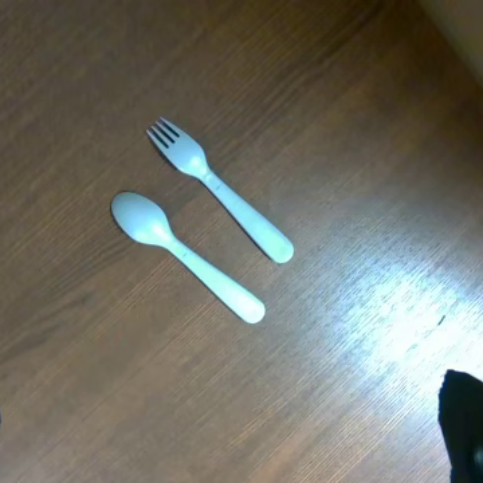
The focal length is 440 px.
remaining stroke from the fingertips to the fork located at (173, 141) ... 28.2 cm
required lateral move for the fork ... left
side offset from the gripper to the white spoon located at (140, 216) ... left by 5.6 cm
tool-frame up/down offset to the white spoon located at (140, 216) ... down by 5.8 cm
